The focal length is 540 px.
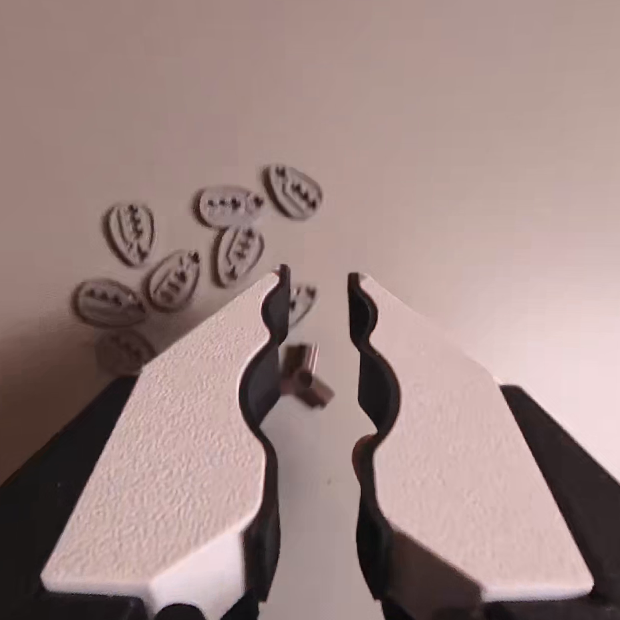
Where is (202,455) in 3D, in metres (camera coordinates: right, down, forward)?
(-0.016, 0.022, 0.079)

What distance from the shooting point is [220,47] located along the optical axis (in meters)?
0.207

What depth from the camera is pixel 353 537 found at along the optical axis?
17.8 cm

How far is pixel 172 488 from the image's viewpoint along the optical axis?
0.074 meters

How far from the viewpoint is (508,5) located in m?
0.222

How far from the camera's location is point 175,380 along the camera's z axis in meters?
0.095

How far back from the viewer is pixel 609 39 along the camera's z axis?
0.224m

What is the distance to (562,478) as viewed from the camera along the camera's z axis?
75mm

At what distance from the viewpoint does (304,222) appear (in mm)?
197

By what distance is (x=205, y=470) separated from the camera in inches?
3.04
